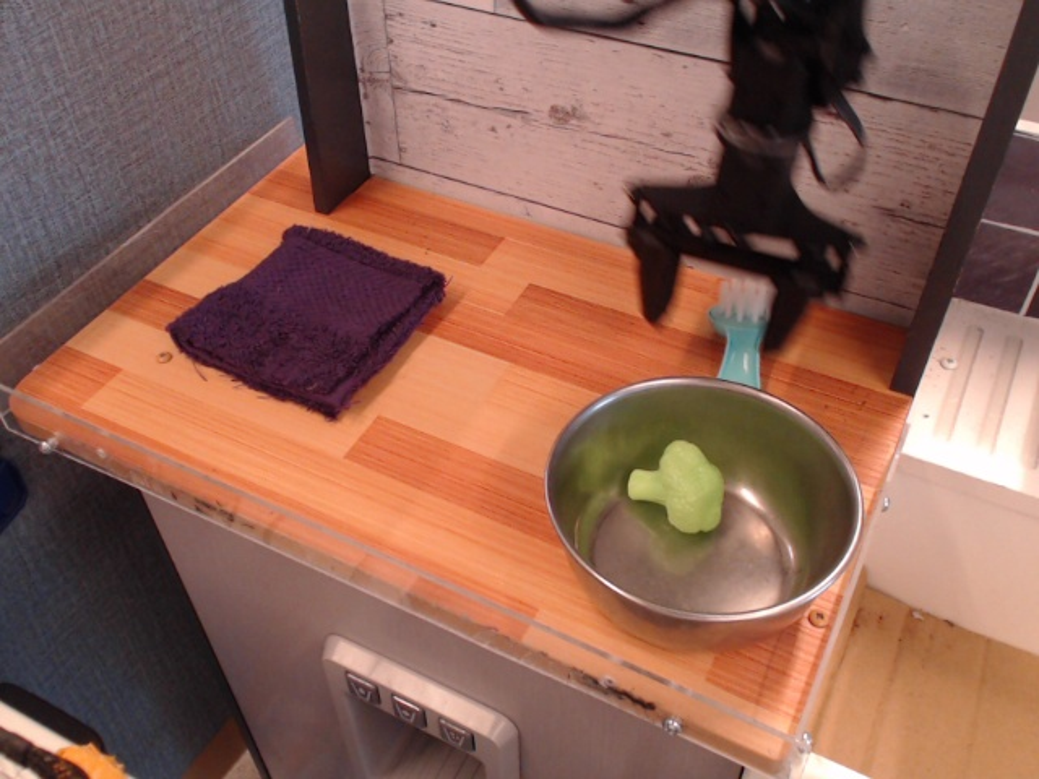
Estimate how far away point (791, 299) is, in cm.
43.2
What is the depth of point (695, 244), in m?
0.445
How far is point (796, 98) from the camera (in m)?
0.374
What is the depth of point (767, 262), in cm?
43.6
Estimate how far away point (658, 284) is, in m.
0.456
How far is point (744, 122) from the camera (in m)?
0.392
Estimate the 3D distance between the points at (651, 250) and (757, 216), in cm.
5.1
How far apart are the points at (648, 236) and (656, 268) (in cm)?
1.7
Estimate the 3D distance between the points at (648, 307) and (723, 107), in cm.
10.3
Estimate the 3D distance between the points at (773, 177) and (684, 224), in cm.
6.3
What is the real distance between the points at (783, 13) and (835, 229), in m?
0.092
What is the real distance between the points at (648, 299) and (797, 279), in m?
0.072
